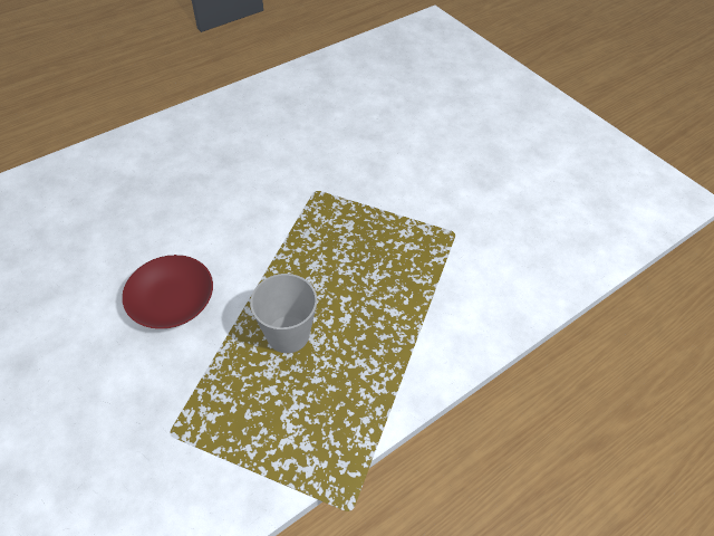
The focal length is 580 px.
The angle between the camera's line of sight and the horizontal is 53 deg.
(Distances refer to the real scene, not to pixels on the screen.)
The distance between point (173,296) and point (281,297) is 18cm.
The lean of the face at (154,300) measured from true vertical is 90 deg.
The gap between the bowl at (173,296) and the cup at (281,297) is 9cm.
